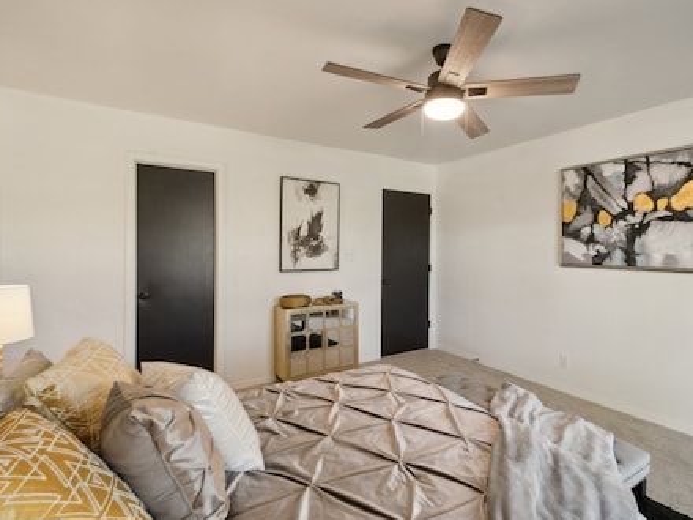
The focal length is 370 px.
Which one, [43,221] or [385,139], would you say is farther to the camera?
[385,139]

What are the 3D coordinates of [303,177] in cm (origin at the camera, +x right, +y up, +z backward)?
(-41, 87, -402)

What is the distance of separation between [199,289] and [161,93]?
165 centimetres

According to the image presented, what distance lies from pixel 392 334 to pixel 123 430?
381 cm

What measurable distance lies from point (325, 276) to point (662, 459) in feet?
10.5

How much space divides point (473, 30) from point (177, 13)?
142 cm

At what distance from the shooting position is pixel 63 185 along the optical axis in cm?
316

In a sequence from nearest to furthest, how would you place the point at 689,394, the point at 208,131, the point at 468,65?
the point at 468,65, the point at 689,394, the point at 208,131

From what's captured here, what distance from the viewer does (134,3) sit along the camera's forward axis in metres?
1.88

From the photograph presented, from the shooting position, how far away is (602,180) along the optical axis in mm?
2969

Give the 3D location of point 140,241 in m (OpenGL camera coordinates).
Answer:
(-1.71, 0.16, -3.44)

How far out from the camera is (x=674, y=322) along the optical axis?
255cm

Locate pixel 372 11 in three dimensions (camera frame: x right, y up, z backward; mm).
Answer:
(139, 1173, -1761)

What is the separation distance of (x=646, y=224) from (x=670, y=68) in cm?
115

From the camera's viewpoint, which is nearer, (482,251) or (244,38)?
(244,38)

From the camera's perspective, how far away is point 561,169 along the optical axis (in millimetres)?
3307

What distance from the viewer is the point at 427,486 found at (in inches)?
48.2

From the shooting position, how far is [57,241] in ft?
10.4

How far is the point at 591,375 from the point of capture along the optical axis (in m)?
3.09

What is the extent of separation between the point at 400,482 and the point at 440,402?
62 cm

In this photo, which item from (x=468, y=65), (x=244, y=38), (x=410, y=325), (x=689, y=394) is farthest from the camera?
(x=410, y=325)

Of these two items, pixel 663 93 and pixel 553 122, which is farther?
pixel 553 122

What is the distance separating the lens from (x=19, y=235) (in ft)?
10.0
